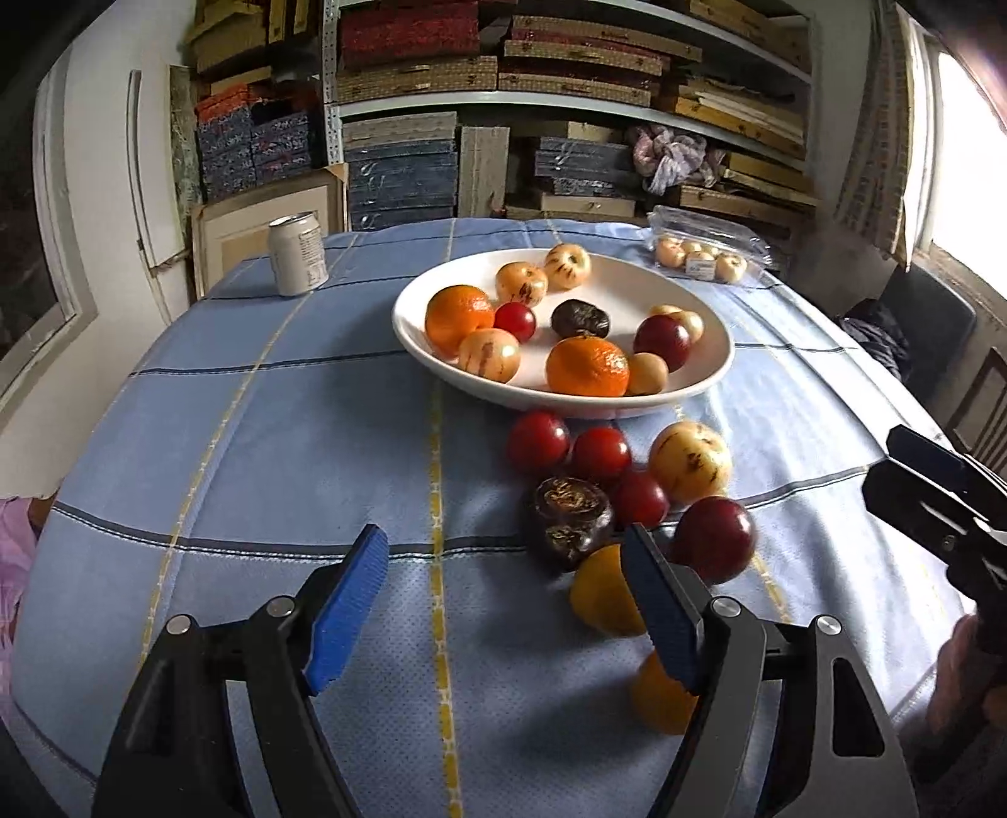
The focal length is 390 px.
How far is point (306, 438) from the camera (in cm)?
21.6
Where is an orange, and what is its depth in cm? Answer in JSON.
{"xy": [582, 365], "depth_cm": 19.9}
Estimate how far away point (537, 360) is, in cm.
26.7
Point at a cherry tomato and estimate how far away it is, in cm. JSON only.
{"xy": [511, 316], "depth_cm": 26.3}
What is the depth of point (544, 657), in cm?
13.3
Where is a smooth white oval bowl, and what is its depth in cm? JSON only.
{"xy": [620, 288], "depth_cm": 35.4}
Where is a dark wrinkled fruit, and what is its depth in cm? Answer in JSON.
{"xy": [568, 515], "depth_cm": 15.8}
